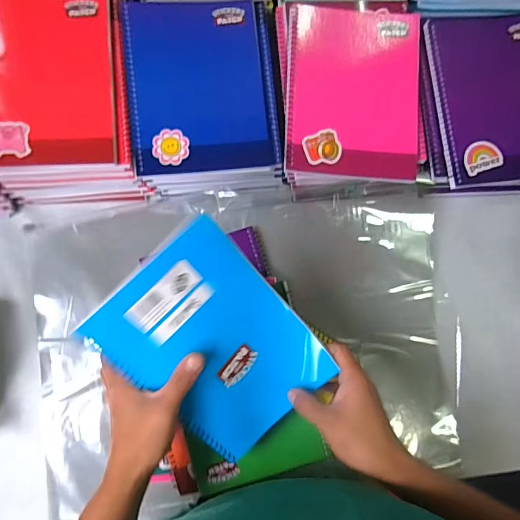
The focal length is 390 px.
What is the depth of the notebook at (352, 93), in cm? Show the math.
Edge pixels: (352, 9), (352, 180)
Actual size ≈ 19.2 cm
Size in the image = 180 − 9 = 171 px
Distance = focal length × actual size ÷ size in the image = 390 × 19.2 ÷ 171 = 43.8 cm
